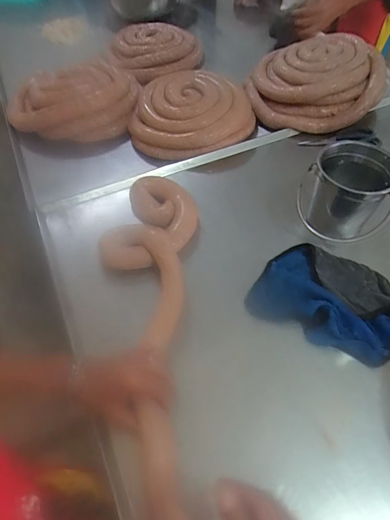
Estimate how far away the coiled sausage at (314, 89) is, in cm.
86.3
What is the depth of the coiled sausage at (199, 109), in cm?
85.1
